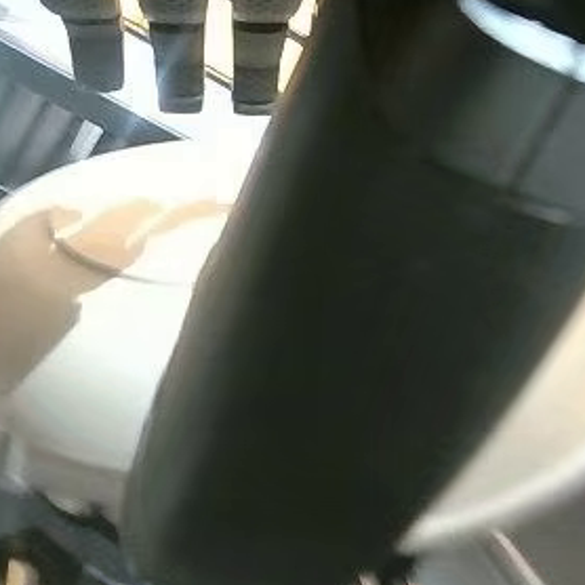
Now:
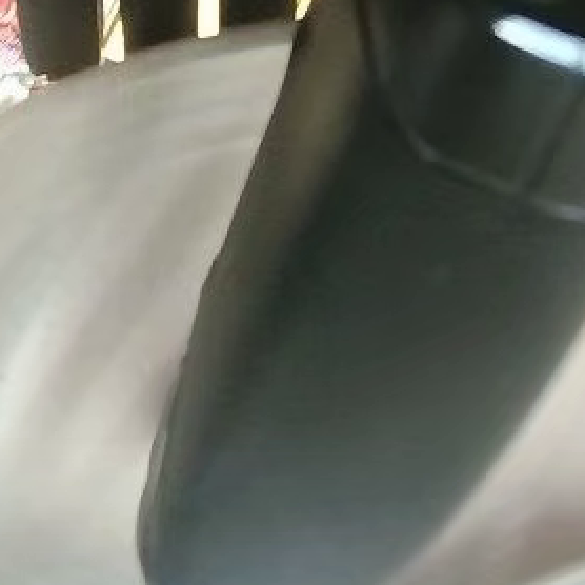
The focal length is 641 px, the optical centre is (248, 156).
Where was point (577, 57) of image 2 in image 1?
on the gripper
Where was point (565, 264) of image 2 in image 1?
on the gripper
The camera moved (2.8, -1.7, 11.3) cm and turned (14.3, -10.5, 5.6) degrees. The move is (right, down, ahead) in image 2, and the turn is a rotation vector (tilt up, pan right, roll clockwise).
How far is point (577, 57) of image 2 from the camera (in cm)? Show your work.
Same point in image 1: it moves with the camera, so can't triangulate
Depth by eye: about 5.1 cm
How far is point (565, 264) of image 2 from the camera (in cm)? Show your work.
Same point in image 1: it moves with the camera, so can't triangulate
Depth by eye: about 6.1 cm
